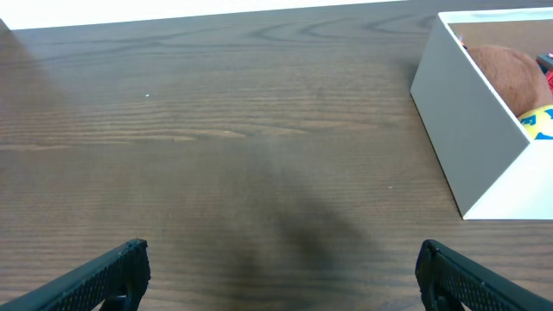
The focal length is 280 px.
Is the yellow lettered ball right of the gripper or left of it? Tell me briefly. It's right for the yellow lettered ball.
What's the depth to the yellow lettered ball? Tell me briefly. About 211 mm from the camera.
